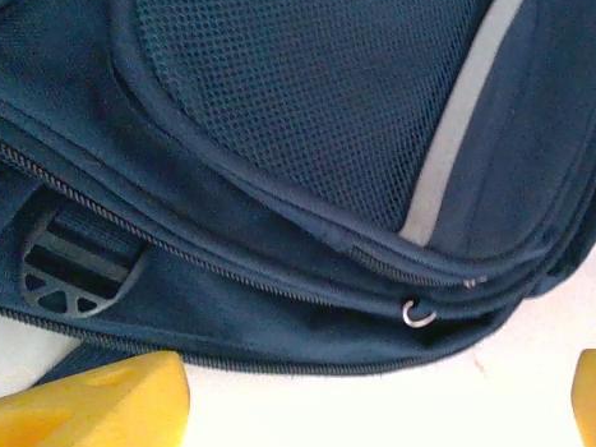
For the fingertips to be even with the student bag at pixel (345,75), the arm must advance 0.068 metres.
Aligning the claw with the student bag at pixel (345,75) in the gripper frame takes 0.009 metres to the left and 0.040 metres up.
